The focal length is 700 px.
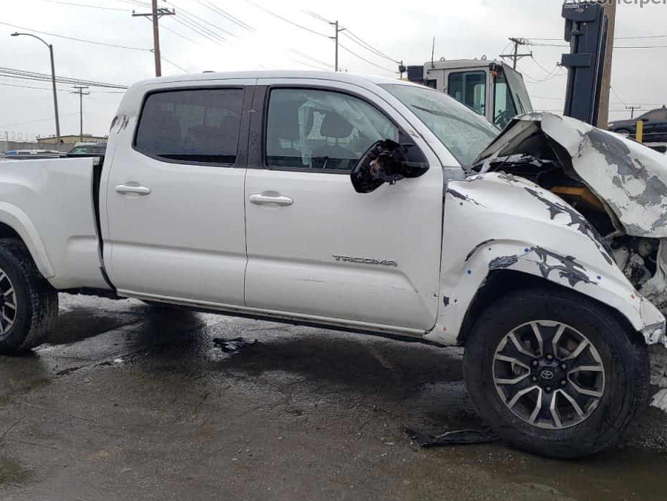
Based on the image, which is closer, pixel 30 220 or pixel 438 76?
pixel 30 220

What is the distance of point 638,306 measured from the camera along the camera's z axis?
10.7ft

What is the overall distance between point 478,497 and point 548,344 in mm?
849

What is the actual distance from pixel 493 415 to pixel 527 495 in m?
0.52

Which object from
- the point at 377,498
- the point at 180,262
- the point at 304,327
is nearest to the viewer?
the point at 377,498

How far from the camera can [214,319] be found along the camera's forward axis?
263 inches

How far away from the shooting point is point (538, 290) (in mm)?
3562

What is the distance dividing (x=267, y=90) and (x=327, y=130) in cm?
54

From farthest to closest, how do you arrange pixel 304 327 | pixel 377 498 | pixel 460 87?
pixel 460 87 > pixel 304 327 > pixel 377 498

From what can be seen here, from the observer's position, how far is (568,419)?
11.6ft

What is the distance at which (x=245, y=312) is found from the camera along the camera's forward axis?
14.7 feet

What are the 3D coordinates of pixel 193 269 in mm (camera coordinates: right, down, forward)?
(-901, 123, 4517)

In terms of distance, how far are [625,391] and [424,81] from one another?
9719 mm

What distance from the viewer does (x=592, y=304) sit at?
342 cm

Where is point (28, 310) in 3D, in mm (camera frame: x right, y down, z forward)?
(-2276, 445, 5219)

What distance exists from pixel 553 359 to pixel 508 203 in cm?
82

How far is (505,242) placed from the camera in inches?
139

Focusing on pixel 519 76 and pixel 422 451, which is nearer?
pixel 422 451

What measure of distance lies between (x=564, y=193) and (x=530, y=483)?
1.56m

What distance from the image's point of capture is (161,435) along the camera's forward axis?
3.93 meters

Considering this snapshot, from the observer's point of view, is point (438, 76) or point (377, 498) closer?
point (377, 498)

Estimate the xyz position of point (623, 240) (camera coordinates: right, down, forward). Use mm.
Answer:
(1508, -49, 3641)

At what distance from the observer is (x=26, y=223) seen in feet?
16.7
